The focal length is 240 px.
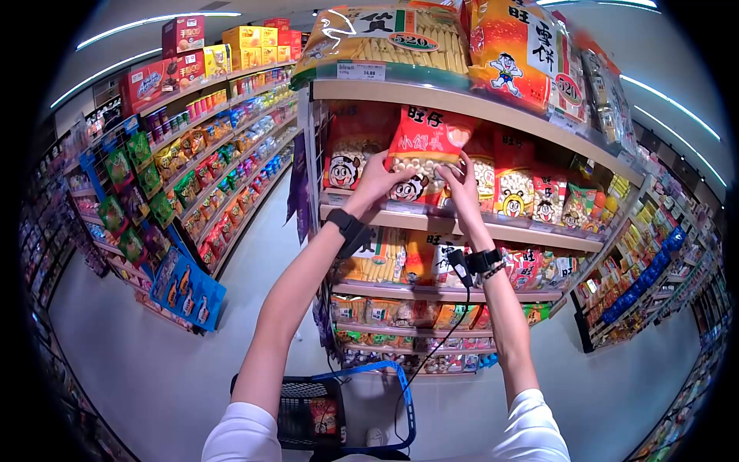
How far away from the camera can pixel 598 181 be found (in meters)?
0.538

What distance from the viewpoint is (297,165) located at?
0.422 metres

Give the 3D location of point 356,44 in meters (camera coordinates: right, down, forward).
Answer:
(-0.048, -0.377, 0.345)

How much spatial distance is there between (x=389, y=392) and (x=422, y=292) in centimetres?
97.7

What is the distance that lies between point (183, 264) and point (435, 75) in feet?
5.545

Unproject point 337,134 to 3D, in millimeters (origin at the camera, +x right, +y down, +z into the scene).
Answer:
(-100, -235, 500)

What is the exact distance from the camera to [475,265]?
1.248 ft

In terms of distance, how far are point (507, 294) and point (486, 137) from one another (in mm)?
359

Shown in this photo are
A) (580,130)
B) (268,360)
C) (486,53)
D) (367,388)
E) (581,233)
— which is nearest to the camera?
(268,360)

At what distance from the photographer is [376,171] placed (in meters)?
0.394

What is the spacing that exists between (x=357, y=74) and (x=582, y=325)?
2.483 meters

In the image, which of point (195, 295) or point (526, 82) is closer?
point (526, 82)

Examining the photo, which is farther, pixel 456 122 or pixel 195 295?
pixel 195 295

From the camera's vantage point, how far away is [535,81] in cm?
29.9

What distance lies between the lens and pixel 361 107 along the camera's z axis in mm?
489

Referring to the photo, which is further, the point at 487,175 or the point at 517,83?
the point at 487,175

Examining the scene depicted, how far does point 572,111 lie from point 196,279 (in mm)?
2018

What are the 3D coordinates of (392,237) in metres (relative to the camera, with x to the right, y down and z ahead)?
(0.033, -0.001, 0.662)

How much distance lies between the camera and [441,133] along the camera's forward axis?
385 mm

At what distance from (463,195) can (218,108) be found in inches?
78.82

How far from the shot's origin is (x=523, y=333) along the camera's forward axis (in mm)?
315

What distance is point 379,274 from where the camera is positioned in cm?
70.1

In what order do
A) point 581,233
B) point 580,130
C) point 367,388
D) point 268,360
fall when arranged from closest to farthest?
point 268,360
point 580,130
point 581,233
point 367,388
